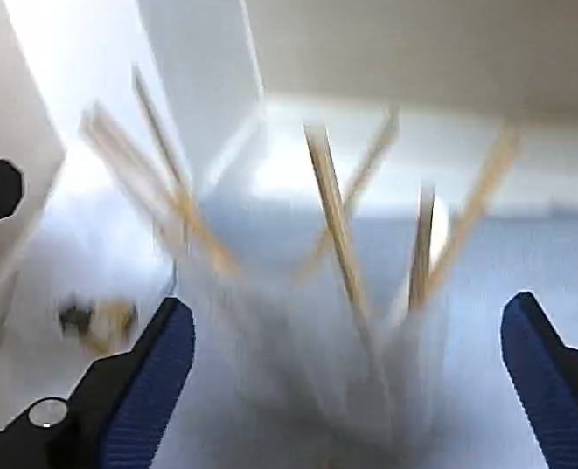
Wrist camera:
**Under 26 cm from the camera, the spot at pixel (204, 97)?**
no

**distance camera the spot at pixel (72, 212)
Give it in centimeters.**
approximately 46.2 cm

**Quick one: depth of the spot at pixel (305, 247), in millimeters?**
approximately 456 mm

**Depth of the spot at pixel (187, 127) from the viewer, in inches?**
approximately 16.9 in

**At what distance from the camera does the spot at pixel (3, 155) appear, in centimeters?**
approximately 41.6 cm

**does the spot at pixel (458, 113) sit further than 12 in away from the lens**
yes

